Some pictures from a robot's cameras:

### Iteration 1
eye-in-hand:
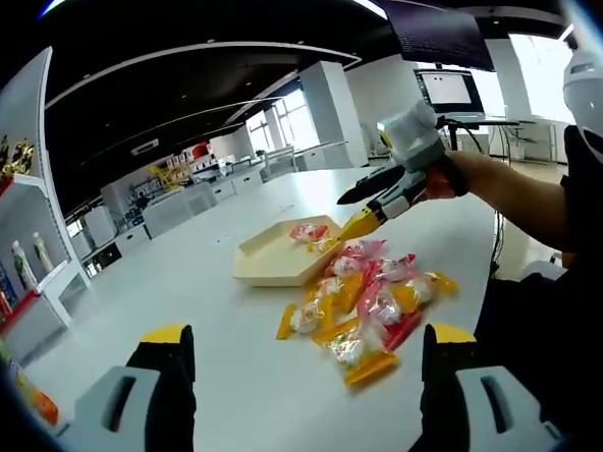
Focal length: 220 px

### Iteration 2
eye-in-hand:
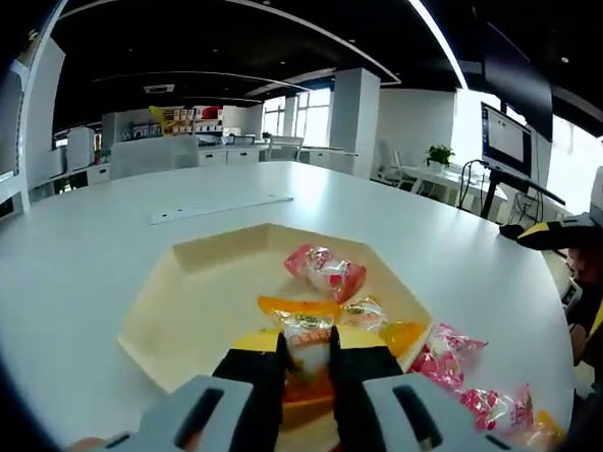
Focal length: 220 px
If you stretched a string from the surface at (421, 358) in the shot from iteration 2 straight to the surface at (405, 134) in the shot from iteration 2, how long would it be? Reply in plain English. Estimated: 489.2 centimetres.
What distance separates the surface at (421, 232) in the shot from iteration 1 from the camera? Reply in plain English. Estimated at 32.9 centimetres.
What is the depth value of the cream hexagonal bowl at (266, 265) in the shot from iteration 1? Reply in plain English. Its depth is about 37.6 centimetres.
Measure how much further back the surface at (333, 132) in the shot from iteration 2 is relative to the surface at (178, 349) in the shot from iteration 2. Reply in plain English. 386.2 centimetres farther.
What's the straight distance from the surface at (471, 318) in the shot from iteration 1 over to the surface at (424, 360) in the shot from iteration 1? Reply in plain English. Straight line: 14.8 centimetres.
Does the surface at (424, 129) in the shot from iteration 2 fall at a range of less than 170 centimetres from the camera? nope
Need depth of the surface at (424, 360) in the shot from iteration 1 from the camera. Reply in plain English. 7.1 centimetres from the camera.
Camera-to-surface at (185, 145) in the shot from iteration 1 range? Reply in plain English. I'd estimate 571.0 centimetres.
